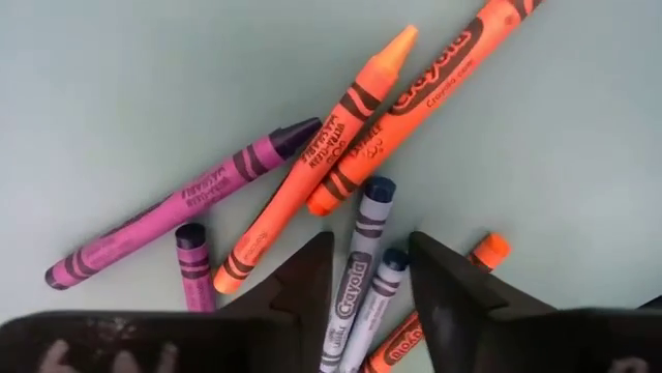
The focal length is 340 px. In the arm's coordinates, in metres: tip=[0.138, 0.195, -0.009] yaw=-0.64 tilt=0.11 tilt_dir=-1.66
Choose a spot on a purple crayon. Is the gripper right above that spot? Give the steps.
Purple crayon: at (256, 160)
Going straight down, the gripper lands at: (367, 244)
Offset right in the image ≈ -0.032 m
Offset up in the image ≈ 0.031 m
Image right, in the arm's axes = (cos(yaw), sin(yaw)) = (cos(-0.64), sin(-0.64)) = (0.802, -0.597)
Image up, in the arm's axes = (-sin(yaw), cos(yaw)) = (0.597, 0.802)
Move = offset right × image right + offset up × image up = -0.032 × (0.802, -0.597) + 0.031 × (0.597, 0.802) = (-0.007, 0.044) m
New position = tip + move = (0.138, 0.195) + (-0.007, 0.044) = (0.131, 0.239) m
Length of the move = √((-0.007)² + 0.044²) = 0.045 m
Lined up (within 0.02 m)? 0.045 ≥ 0.02, so no
